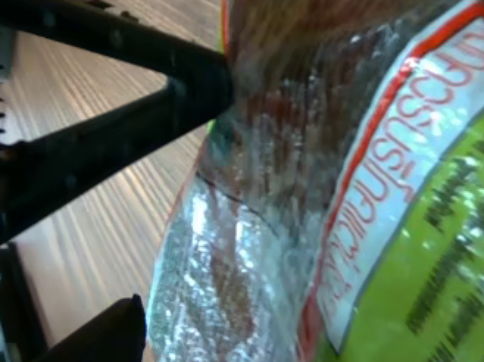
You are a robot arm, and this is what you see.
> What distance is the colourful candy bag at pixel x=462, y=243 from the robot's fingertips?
43 millimetres
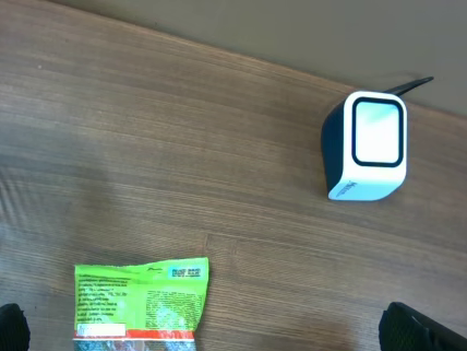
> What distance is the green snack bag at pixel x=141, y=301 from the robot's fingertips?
284 millimetres
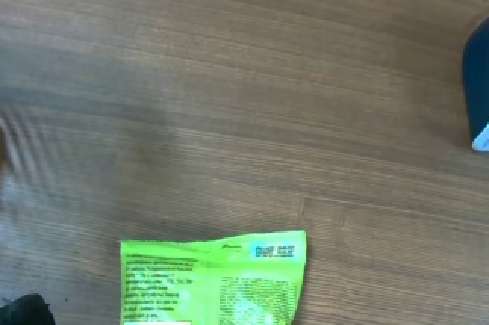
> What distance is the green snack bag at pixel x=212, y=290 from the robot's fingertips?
284 millimetres
